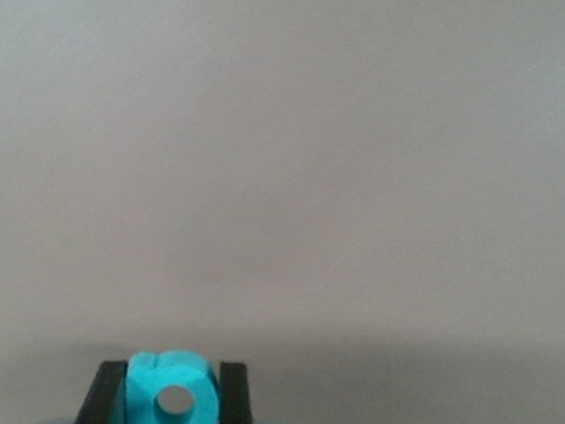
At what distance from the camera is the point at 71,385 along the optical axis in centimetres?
18.7

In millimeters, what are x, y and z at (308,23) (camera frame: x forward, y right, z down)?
(190, 8, -61)

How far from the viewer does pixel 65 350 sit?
186 millimetres

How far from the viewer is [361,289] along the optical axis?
196 mm

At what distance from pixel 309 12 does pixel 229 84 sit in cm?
3.5

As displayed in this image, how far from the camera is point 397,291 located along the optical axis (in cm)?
19.8

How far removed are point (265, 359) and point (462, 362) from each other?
0.212 ft

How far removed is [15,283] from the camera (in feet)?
0.60

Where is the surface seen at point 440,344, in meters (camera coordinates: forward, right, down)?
(0.200, 0.051, 0.043)

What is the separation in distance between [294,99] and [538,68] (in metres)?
0.08

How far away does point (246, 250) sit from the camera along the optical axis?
191mm

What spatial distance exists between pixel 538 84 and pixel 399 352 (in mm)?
99

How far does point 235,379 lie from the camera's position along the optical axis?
0.485 feet

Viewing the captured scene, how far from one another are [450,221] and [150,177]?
99mm

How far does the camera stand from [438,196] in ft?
0.65

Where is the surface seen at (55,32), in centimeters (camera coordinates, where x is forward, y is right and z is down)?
(18.0, -7.4, -5.8)

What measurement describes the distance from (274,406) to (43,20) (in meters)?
0.15

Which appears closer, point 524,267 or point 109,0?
point 109,0

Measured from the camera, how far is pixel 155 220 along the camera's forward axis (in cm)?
18.7
